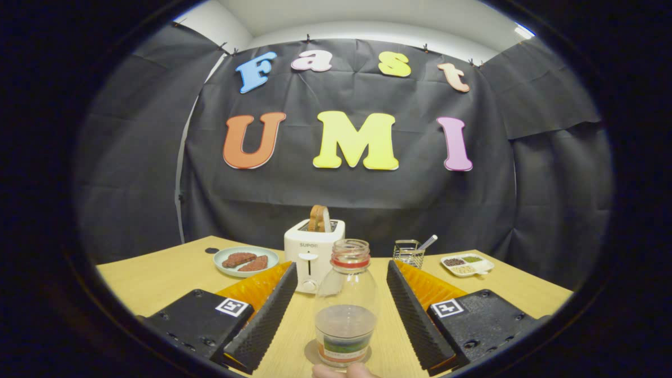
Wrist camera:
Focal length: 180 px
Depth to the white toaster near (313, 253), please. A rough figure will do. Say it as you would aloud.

Thirty-three centimetres.

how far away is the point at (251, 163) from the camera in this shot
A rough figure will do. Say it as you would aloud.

Seventy-four centimetres.

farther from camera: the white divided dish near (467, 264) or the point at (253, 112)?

The point at (253, 112).

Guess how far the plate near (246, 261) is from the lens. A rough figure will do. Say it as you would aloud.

Forty-six centimetres.

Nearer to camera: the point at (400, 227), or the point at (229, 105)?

The point at (400, 227).

